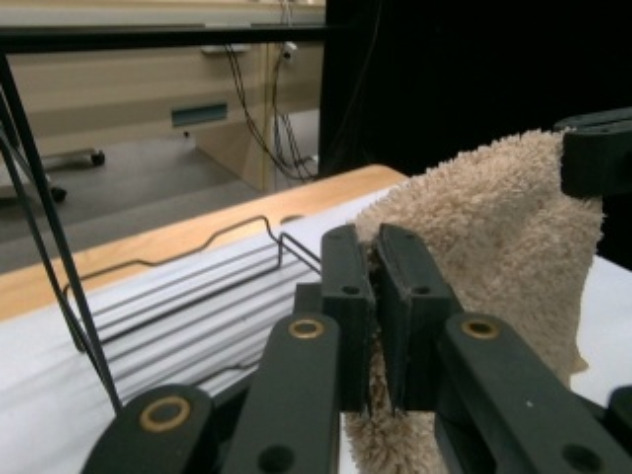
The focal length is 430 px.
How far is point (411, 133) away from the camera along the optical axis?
1.52 metres

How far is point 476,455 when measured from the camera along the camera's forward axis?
0.205 ft

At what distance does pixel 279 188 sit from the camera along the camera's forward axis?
183.4 cm

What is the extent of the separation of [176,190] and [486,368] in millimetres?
1792

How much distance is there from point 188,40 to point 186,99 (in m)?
0.43

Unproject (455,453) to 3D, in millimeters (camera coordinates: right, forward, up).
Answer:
(22, 66, -34)

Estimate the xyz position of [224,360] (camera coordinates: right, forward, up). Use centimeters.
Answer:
(-7.4, 34.5, -9.9)

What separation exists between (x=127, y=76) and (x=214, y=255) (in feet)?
3.44

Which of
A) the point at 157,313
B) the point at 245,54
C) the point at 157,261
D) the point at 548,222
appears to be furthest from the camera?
the point at 245,54

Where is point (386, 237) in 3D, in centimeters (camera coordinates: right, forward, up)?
(1.6, 9.8, 0.0)

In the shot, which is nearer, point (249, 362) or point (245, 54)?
point (249, 362)

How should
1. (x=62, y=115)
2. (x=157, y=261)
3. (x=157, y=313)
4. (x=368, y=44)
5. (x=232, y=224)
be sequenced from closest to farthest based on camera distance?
1. (x=157, y=313)
2. (x=157, y=261)
3. (x=232, y=224)
4. (x=62, y=115)
5. (x=368, y=44)

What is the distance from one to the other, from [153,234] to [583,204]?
461 millimetres

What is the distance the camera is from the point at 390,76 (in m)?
1.44

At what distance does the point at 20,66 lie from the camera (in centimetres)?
109.5

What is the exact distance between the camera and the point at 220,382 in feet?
1.07

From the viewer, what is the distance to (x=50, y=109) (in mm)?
1184

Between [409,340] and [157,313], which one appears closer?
[409,340]

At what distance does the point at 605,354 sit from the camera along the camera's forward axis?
1.273ft

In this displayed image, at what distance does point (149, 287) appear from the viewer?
408 millimetres

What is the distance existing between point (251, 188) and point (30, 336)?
149.0 centimetres

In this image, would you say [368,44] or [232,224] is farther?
[368,44]

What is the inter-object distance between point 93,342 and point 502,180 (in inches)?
8.14
